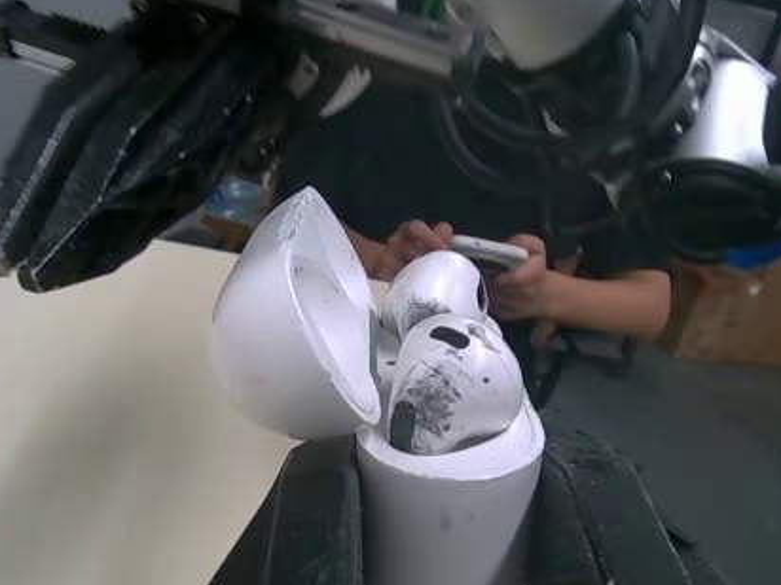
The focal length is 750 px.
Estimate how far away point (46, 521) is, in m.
0.268
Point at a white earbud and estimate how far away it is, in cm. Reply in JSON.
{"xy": [457, 379], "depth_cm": 7.9}
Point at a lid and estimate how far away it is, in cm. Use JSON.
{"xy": [292, 307], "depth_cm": 7.8}
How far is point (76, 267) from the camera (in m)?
0.113
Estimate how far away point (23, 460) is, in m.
0.293
